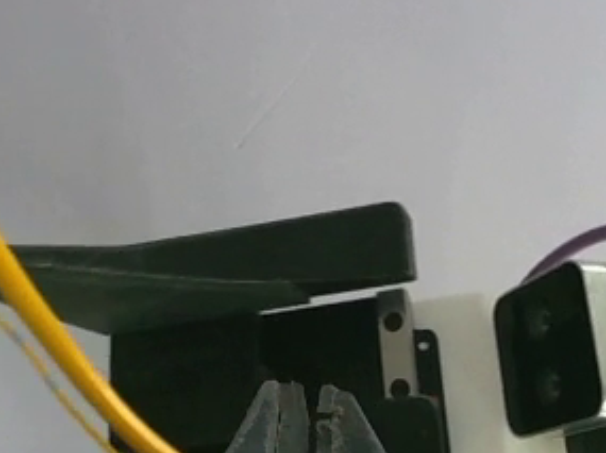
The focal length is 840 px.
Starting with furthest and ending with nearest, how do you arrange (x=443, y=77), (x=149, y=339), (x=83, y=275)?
(x=443, y=77), (x=149, y=339), (x=83, y=275)

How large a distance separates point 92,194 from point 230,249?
1.890 ft

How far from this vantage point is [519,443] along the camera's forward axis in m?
0.232

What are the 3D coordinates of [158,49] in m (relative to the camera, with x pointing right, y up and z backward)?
(-0.123, 0.149, -0.727)

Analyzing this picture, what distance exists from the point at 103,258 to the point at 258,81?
1.776ft

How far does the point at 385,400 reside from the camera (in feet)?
0.753

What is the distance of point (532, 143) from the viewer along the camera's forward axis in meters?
0.726

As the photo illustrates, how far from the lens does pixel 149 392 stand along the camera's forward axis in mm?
243

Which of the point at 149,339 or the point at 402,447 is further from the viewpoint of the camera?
the point at 149,339

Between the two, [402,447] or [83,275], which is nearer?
[83,275]

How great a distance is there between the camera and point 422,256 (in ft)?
2.501

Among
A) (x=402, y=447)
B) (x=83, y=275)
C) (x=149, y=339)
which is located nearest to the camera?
(x=83, y=275)

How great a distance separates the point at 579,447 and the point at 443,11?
0.536 meters

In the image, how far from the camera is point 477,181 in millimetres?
740

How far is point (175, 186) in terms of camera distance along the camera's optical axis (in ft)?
2.501

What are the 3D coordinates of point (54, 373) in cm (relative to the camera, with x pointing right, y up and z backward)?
(-25.2, -14.9, -84.2)

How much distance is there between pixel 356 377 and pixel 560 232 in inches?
21.71

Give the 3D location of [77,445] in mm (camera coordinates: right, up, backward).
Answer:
(-236, -230, -865)

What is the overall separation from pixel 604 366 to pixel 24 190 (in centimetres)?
66.1

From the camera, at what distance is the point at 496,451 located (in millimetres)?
233

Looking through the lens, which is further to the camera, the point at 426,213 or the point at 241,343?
the point at 426,213

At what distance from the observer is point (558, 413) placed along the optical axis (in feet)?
0.711

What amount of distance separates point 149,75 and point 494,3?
29.6cm
